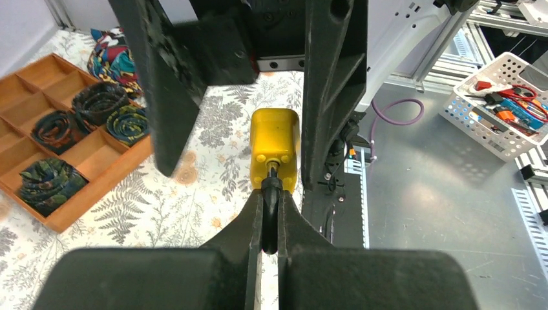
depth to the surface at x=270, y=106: 26.6 inches
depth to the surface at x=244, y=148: 23.6 inches
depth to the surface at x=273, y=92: 27.6 inches
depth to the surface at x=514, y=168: 25.5 inches
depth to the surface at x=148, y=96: 5.9 inches
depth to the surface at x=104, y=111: 20.5 inches
